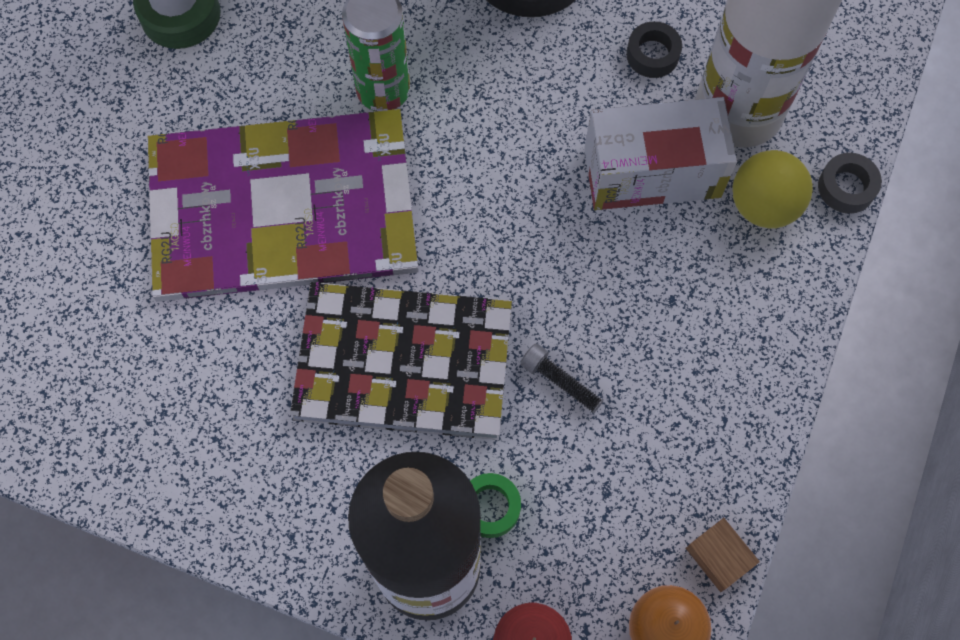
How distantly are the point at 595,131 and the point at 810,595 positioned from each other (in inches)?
34.33

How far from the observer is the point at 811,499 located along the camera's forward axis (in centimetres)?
169.6

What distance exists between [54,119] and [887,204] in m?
1.250

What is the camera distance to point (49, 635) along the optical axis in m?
1.632

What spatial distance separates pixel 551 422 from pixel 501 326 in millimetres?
96

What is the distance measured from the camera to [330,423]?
105.6 cm

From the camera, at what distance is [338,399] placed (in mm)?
1045

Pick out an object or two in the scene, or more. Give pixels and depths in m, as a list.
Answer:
- bottle [418, 533]: 0.746 m

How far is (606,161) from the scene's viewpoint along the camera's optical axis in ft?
3.479

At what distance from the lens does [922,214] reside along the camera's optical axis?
184.6 cm

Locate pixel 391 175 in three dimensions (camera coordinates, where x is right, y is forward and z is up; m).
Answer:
(-0.083, 1.124, 0.135)

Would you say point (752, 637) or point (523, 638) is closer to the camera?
point (523, 638)

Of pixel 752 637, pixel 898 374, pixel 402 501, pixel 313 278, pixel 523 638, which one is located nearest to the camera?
pixel 402 501

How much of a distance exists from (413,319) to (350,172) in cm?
16.1

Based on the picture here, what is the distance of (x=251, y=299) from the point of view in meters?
1.096

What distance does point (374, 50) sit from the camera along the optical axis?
1.055 meters

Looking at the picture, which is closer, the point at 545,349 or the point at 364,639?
the point at 364,639

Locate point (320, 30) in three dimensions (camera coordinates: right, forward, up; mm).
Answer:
(-159, 1193, 288)
